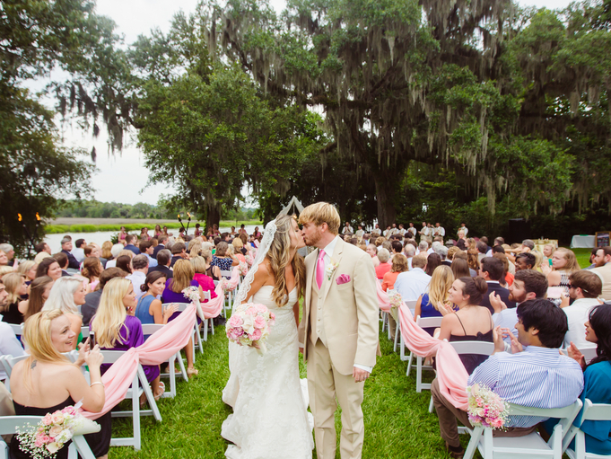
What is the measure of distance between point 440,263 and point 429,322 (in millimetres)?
1476

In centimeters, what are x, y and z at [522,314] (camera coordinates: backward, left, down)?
(-233, -130, 51)

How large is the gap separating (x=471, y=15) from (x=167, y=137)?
461 inches

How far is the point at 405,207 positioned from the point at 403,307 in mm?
22322

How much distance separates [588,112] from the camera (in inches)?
645

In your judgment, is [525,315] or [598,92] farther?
[598,92]

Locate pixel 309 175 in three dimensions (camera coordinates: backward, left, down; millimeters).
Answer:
(-21647, -259, -2915)

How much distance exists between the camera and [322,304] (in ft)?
8.38

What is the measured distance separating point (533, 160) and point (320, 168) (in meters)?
10.5

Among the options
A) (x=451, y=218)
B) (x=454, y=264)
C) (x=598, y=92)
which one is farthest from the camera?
(x=451, y=218)

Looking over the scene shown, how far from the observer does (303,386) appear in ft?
12.2

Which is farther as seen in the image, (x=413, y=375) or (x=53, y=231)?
(x=53, y=231)

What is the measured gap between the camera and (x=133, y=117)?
16.4 meters

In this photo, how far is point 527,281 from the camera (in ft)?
11.1

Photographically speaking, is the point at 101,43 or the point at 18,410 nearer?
the point at 18,410

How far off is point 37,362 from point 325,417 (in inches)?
70.6

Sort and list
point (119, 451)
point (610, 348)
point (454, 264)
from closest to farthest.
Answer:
point (610, 348) < point (119, 451) < point (454, 264)

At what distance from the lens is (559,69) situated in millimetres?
13737

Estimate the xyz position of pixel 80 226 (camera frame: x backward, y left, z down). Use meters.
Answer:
(-31.21, 17.55, -0.18)

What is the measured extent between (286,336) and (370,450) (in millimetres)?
1185

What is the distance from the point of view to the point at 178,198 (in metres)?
16.5

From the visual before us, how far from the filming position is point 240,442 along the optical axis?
2.93 meters

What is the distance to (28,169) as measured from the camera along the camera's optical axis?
16.1 meters
